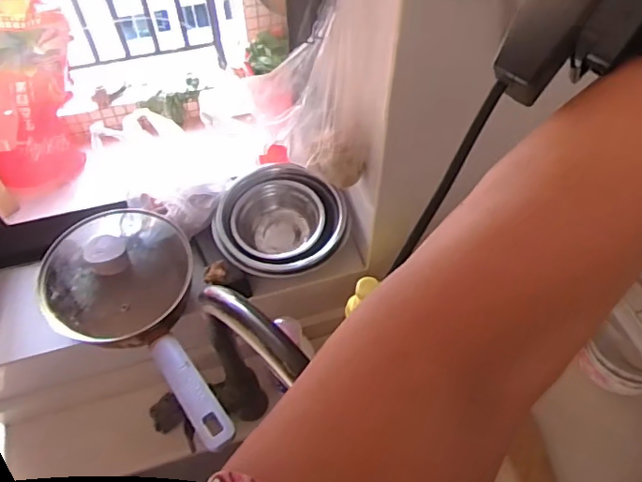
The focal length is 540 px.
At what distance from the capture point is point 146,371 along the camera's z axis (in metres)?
0.836

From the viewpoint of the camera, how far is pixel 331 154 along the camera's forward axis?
61.6 cm

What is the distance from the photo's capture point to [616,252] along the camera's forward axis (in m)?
0.175

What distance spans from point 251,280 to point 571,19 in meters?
0.606

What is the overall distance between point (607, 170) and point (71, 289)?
0.632 meters

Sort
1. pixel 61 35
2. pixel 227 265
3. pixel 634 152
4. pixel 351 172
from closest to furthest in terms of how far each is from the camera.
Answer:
pixel 634 152
pixel 351 172
pixel 227 265
pixel 61 35

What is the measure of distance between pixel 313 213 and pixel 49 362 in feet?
1.357

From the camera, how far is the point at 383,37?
21.24 inches

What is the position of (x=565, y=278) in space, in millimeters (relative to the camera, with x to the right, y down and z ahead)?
(78, 12, 173)

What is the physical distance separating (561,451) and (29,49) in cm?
201.6

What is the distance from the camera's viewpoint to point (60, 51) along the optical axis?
6.582 feet

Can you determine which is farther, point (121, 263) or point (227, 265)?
point (227, 265)

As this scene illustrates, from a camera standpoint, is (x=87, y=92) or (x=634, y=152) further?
(x=87, y=92)

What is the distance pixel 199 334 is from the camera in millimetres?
819

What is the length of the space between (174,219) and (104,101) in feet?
5.532

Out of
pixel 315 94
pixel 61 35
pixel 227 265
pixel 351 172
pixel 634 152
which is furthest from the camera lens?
pixel 61 35

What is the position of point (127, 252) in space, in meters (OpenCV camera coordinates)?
(-0.232, 0.014, 0.653)

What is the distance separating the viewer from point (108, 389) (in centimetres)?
83.3

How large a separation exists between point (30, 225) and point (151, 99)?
1705 millimetres

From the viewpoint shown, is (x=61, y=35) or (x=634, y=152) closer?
(x=634, y=152)

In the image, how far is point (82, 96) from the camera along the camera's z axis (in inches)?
83.84

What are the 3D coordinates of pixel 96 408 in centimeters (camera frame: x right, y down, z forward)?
(-35.2, 26.2, 85.2)

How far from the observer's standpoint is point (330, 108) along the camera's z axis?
0.569m
